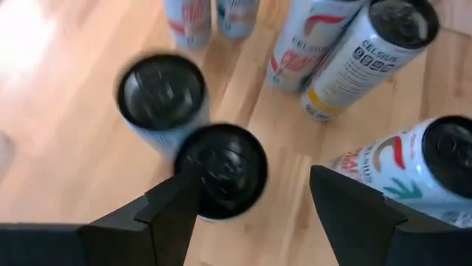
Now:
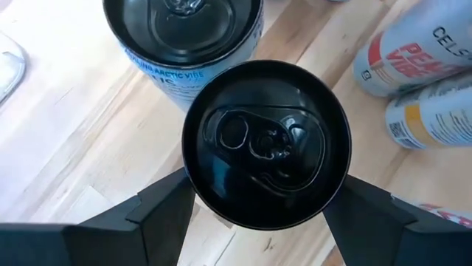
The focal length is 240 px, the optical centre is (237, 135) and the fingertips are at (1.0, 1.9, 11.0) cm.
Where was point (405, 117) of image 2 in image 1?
[310, 99]
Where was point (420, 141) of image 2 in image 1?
[326, 112]
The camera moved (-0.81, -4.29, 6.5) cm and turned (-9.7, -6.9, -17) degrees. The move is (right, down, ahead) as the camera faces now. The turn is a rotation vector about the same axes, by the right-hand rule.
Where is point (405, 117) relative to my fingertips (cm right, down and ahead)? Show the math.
Match in image 1: (310, 99)
Lens distortion: small
Corrected for the turn = (310, 99) rotated by (9.7, 6.9, 17) degrees = (360, 84)
Shift in x = 360 - 405 = -45 px
Pixels from centre = 360 - 237 = 123 px
Depth = (focal length · move right - pixels from centre · move ahead) / shift = (240 · (-0.81) - 123 · 6.5) / (-45) = (-194.4 - 799.5) / (-45) = -993.9 / (-45) = 22.1 cm
Right of the camera ≈ 15.7 cm
Down from the camera ≈ -1.6 cm
From the fingertips = (right, down, depth) - fingertips = (15.7, -1.6, 22.1) - (1.0, 1.9, 11.0) = (14.7, -3.5, 11.1) cm
Between the fingers? no
